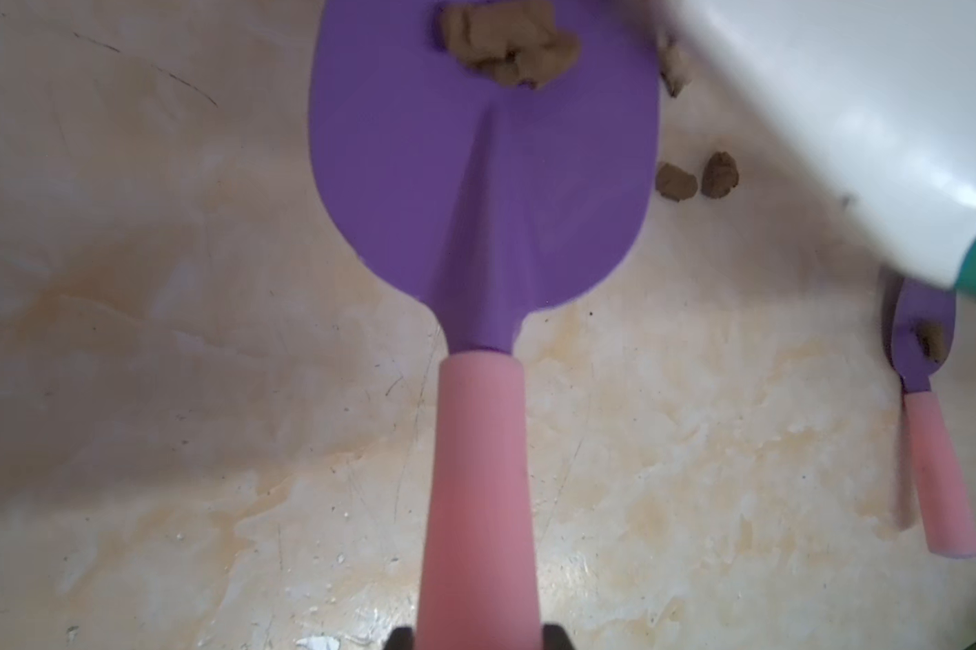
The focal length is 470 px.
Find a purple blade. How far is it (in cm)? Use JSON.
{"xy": [483, 188], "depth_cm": 9.4}
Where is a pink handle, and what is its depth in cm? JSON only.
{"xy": [938, 474], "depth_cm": 30.7}
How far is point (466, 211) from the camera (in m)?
0.095
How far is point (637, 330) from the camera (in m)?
0.253
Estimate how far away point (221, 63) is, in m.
0.183
